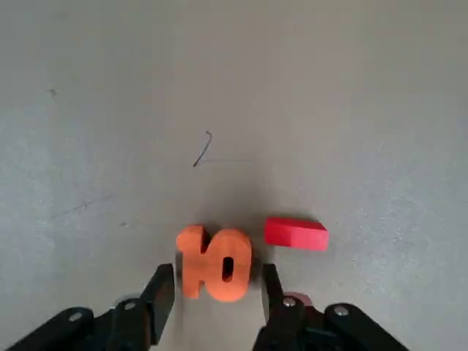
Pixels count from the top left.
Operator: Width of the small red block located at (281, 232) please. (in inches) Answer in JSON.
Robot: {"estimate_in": 0.5}
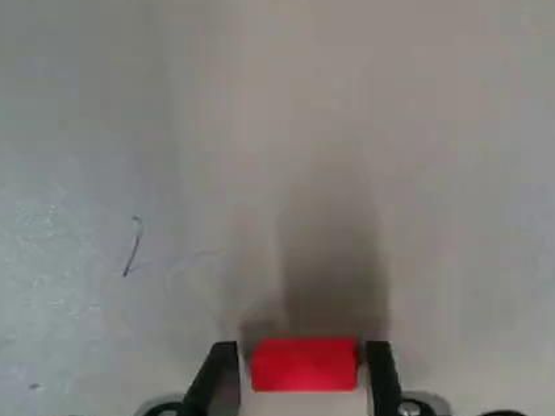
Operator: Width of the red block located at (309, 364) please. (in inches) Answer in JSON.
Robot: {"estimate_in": 0.6}
